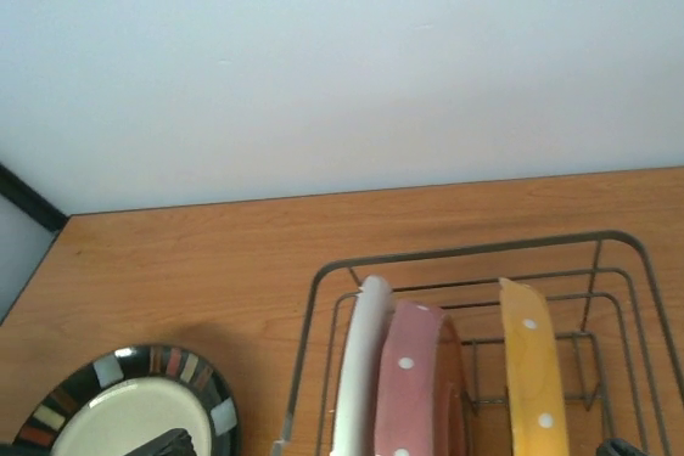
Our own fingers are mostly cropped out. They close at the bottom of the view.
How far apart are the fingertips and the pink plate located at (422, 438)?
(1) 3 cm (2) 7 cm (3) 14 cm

(3) 14 cm

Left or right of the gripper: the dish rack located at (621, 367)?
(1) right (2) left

(1) right

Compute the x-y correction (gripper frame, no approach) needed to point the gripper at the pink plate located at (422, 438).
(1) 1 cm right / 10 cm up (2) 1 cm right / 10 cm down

(2) 1 cm right / 10 cm down

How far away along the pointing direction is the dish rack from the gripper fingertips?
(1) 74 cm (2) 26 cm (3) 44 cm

(2) 26 cm

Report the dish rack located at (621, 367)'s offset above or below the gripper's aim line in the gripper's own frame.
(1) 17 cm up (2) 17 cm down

(2) 17 cm down

